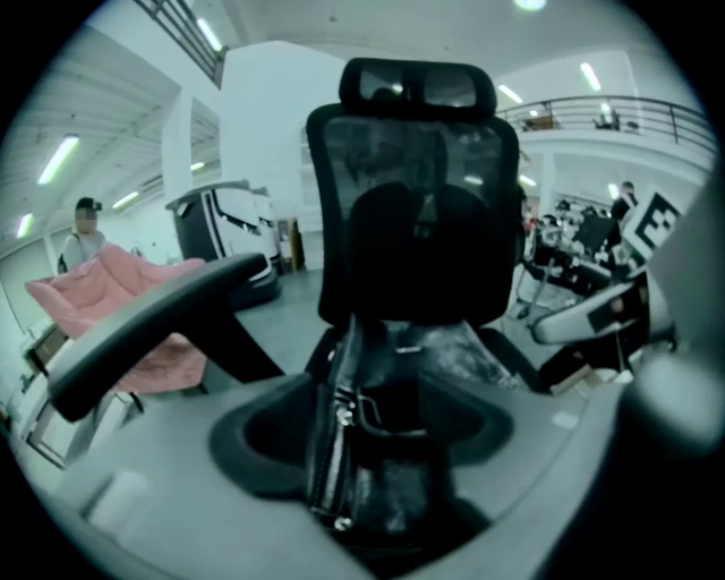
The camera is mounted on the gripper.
In three-dimensional space, how far apart are the spot at [340, 337] and the spot at [366, 179] (inches)? Round it. Return JSON.
Answer: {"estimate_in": 14}
What is the direct line distance between the spot at [459, 202] and the spot at [261, 153] (inches)? Round it. Return JSON.
Answer: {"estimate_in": 97}
Who's closer to the camera, the spot at [366, 179] or the spot at [340, 337]? Return JSON.
Answer: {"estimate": "spot at [366, 179]"}
Which one is closer up, the spot at [450, 197] or the spot at [261, 153]? Return JSON.
Answer: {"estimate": "spot at [450, 197]"}
how far away is the spot at [460, 175] from the camera in this shot
(Unit: inches) Round it. Return JSON.
Answer: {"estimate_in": 12}
Measure the spot at [460, 175] to the spot at [327, 178], straight line. (Unit: inches) Round it. Return JSON.
Answer: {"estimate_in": 11}
What's the range from the camera to the spot at [327, 178] (inches)? Round it. Return JSON.
Answer: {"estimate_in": 12}
